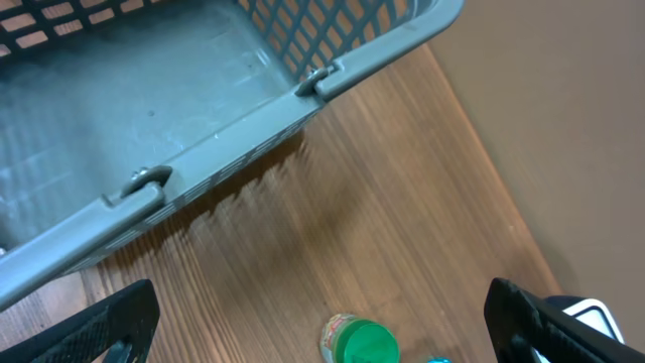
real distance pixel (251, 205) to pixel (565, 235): 20 inches
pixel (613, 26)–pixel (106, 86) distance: 24 inches
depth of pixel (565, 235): 21 inches
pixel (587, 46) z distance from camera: 16 inches
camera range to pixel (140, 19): 16 inches
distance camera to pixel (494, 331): 4 inches
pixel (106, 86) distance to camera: 15 inches
